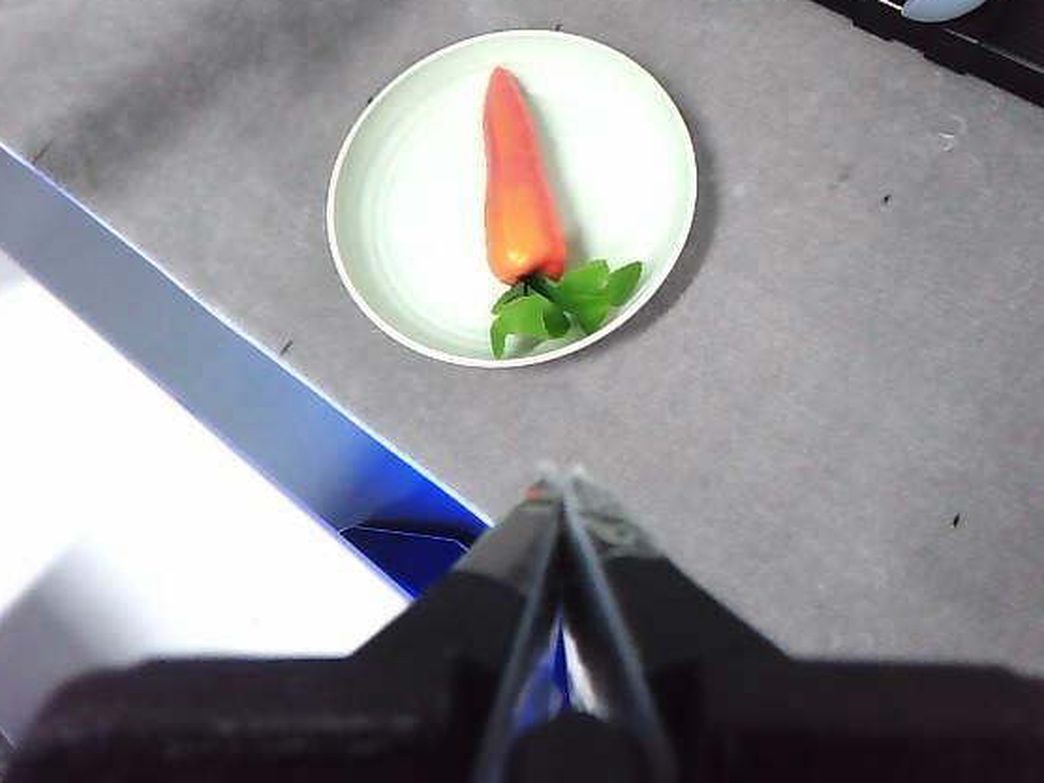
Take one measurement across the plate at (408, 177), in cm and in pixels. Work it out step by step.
Actual span ≈ 19.9 cm
Edge pixels: (329, 199), (695, 199)
Apparent span = 695 - 329 = 366 px
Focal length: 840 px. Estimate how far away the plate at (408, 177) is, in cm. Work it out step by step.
Depth = focal length · actual span / apparent span = 840 · 19.9 / 366 = 45.7 cm
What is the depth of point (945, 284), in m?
0.424
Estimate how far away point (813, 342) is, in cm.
42.4
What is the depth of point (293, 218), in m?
0.490
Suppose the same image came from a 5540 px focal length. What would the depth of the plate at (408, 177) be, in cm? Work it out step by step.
Depth = focal length · actual span / apparent span = 5540 · 19.9 / 366 = 301.2 cm
